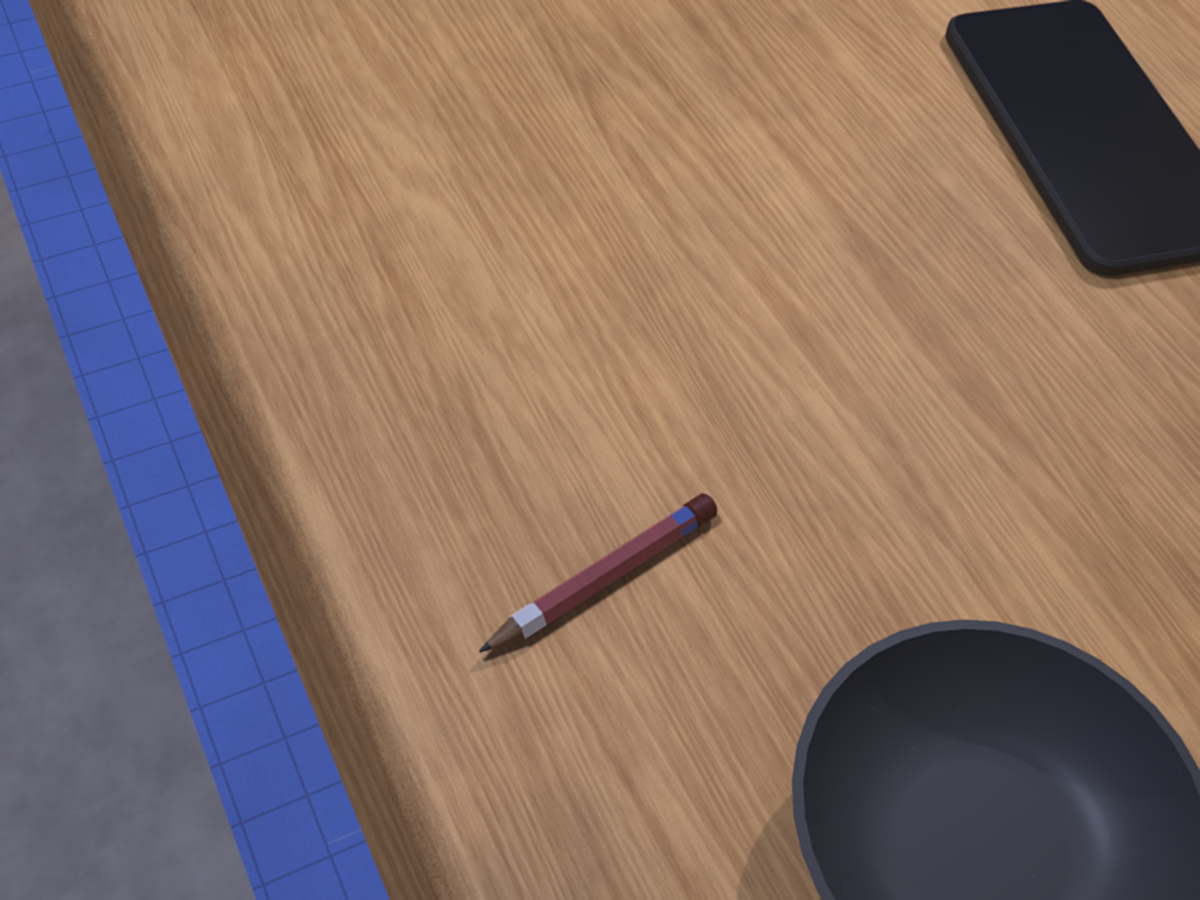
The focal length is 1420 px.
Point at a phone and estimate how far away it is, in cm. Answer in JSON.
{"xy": [1087, 132], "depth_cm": 55.6}
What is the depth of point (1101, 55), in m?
0.58
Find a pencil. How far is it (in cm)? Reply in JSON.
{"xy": [604, 571], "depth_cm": 42.8}
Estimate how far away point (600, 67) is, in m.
0.57
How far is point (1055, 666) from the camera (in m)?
0.40
